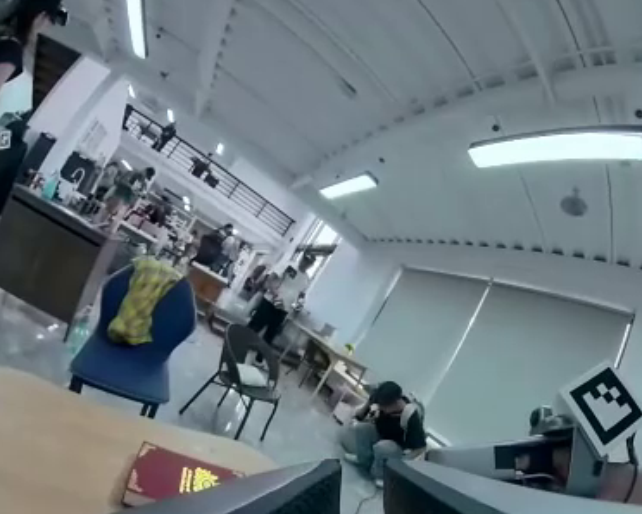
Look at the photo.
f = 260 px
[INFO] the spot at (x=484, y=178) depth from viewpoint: 224.9 cm
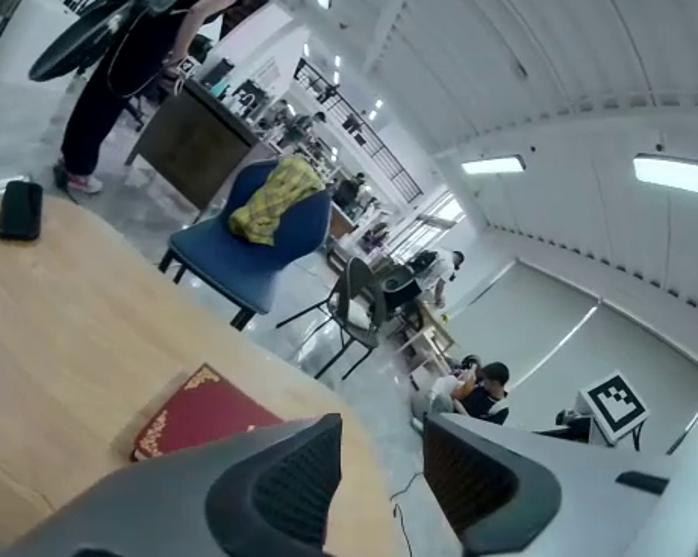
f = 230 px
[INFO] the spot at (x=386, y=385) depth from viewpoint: 193.9 cm
